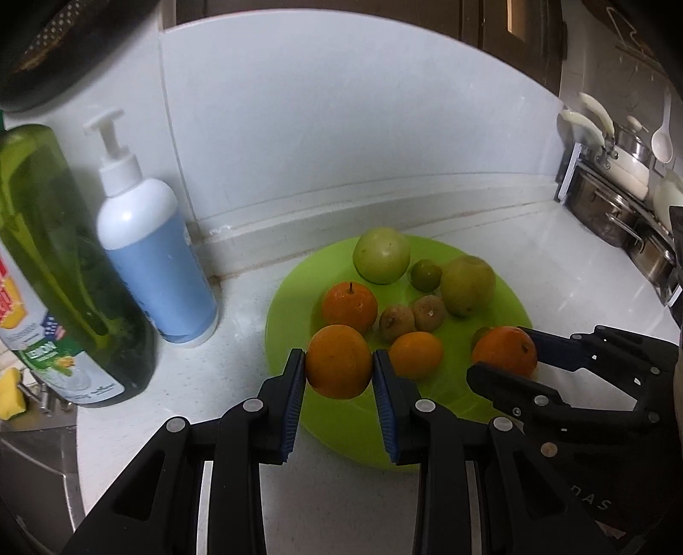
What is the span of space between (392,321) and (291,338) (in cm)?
7.3

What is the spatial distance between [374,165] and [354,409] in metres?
0.236

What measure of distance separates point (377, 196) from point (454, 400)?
0.727 ft

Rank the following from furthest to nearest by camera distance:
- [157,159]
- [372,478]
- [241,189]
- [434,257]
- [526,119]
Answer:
[526,119]
[434,257]
[241,189]
[157,159]
[372,478]

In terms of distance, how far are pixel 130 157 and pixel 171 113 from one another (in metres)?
0.076

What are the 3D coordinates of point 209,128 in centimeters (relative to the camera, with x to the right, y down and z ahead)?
(-10.6, -13.3, 16.7)

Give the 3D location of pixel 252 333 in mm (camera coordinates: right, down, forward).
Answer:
(-71, 36, 208)

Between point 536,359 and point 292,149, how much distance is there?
0.249m

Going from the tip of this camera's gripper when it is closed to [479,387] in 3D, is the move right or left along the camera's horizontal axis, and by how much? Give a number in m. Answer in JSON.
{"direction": "right", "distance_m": 0.073}

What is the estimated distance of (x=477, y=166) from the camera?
0.317 meters

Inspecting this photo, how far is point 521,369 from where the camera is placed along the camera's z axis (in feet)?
0.368

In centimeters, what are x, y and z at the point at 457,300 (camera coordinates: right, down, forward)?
(9.4, 0.8, 19.2)

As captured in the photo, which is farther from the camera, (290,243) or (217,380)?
(290,243)

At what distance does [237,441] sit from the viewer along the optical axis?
0.198ft

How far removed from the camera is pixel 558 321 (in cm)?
21.0

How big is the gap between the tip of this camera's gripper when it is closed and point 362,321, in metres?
0.058

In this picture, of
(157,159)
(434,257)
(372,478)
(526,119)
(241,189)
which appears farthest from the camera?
(526,119)

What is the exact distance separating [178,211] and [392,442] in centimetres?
16.8

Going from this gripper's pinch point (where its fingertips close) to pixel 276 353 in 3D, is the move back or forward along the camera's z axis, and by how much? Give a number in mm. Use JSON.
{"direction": "forward", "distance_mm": 43}

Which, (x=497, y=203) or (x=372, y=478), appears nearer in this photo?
(x=372, y=478)

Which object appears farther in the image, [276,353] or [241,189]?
[241,189]

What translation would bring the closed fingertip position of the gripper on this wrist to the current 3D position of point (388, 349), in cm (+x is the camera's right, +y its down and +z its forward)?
(3.8, 1.0, 6.2)

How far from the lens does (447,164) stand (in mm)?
294

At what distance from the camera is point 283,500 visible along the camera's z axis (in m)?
0.119

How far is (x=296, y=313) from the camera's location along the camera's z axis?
0.202 metres

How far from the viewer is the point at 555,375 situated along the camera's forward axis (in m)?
0.168

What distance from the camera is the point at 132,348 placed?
0.494 feet
